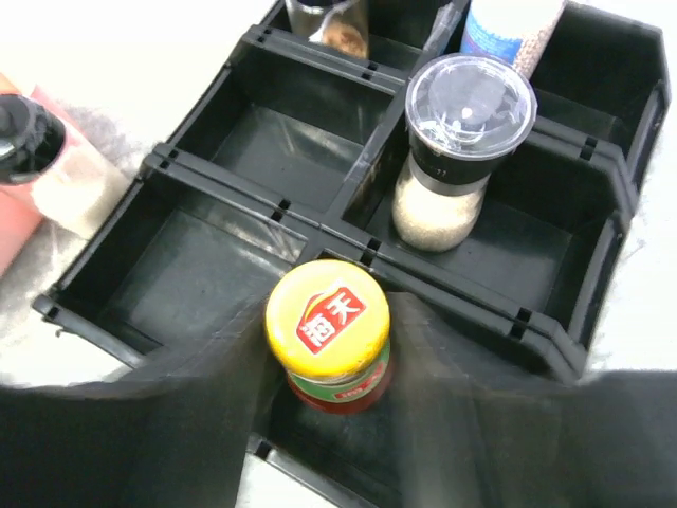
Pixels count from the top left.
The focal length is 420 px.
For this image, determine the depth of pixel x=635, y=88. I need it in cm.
Around 32.0 cm.
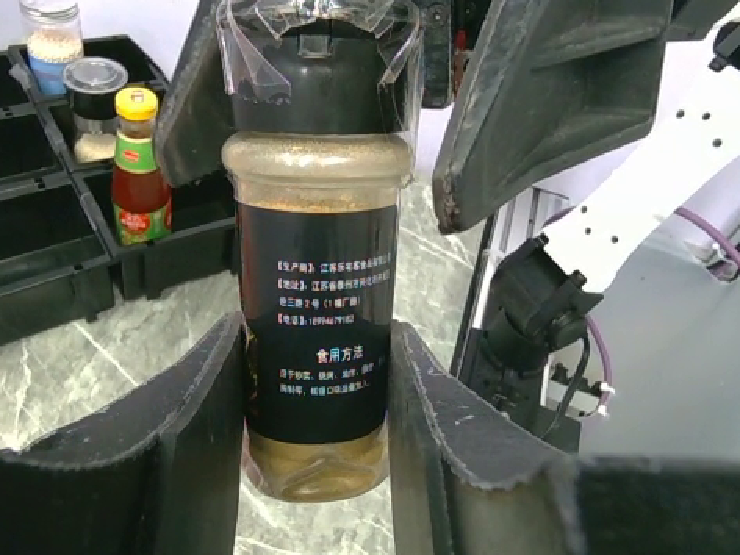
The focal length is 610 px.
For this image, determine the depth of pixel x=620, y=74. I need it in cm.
Around 14.7 cm.
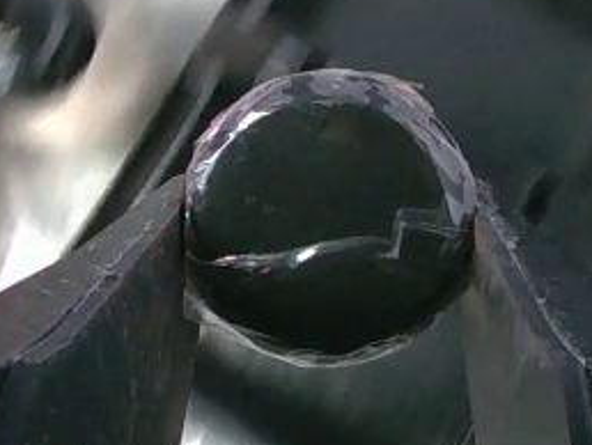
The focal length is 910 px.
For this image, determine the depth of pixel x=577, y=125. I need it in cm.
Around 37.2 cm.
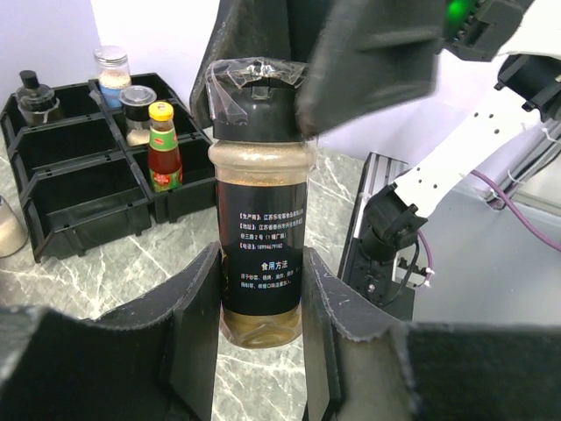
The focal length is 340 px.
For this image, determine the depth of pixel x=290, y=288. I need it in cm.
Around 13.1 cm.
